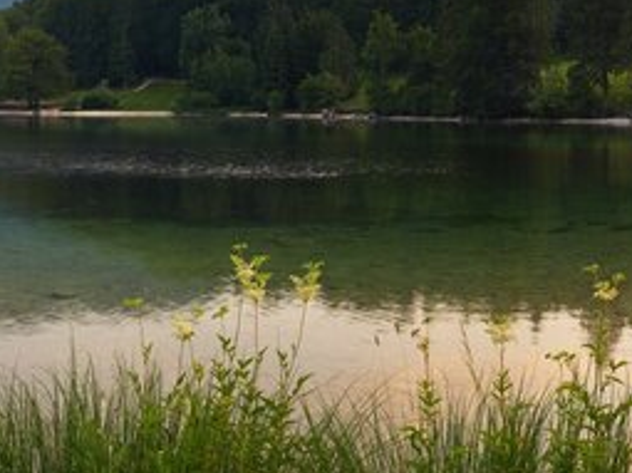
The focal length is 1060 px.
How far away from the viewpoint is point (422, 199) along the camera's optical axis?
4108 cm

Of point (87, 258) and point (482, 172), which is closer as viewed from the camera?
point (87, 258)

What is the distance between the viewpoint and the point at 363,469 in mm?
6309

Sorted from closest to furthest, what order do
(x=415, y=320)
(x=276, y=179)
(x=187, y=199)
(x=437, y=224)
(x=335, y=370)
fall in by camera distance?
(x=335, y=370) < (x=415, y=320) < (x=437, y=224) < (x=187, y=199) < (x=276, y=179)

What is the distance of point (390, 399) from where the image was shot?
46.4 ft

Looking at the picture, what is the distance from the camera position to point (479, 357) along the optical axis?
55.7 feet

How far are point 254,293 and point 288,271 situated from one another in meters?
18.7

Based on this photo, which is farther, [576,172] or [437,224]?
[576,172]

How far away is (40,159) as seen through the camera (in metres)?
65.7

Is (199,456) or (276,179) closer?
(199,456)

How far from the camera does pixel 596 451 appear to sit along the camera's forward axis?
18.7ft

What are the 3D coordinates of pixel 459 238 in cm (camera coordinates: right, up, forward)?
(408, -5, 3060)

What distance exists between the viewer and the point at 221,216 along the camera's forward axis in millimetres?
36697

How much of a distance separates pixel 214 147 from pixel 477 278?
55.4 metres

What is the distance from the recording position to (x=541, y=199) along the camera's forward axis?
134ft

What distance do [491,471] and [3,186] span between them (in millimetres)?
43897

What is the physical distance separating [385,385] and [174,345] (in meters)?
5.01

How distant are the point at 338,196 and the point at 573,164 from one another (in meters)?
20.3

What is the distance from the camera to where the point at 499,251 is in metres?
28.4

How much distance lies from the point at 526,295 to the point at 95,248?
40.9 ft

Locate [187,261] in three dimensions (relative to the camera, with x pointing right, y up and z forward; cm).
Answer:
(-333, -63, 2729)

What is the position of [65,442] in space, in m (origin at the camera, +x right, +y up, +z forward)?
(-1.53, -1.25, 6.50)

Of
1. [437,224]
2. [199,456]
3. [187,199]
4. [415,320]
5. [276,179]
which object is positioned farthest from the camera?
[276,179]
